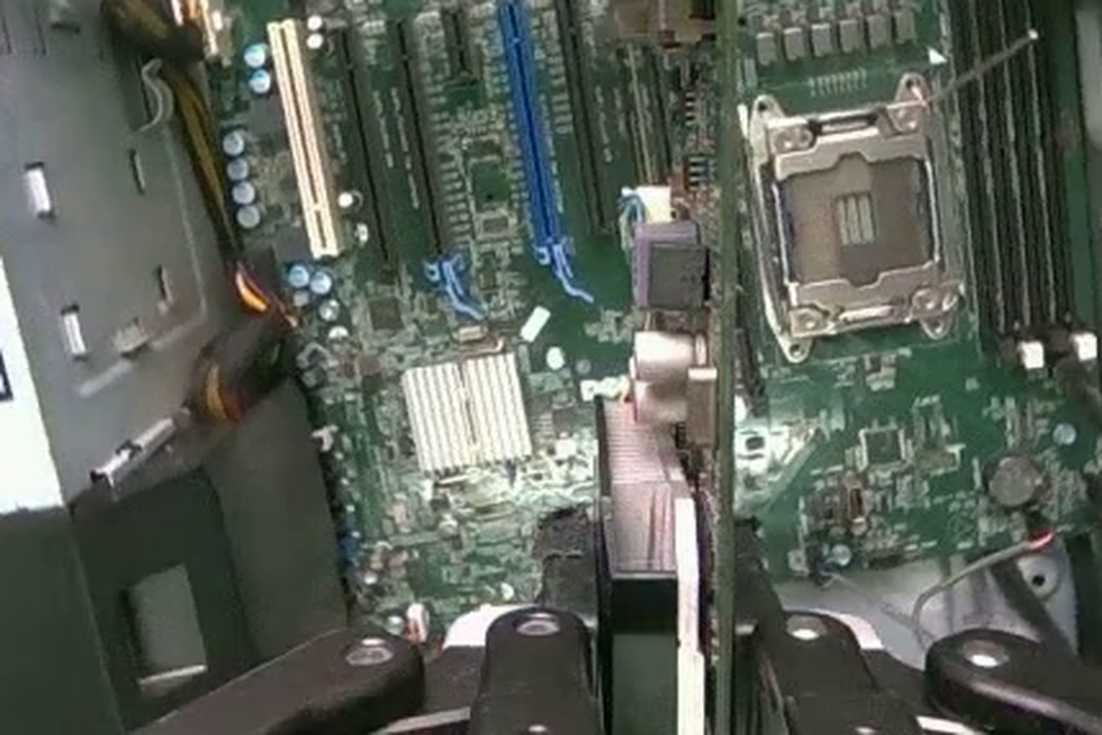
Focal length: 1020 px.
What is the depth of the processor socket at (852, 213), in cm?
39.1
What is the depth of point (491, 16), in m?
0.37
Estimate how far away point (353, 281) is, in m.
0.39
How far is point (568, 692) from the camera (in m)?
0.09
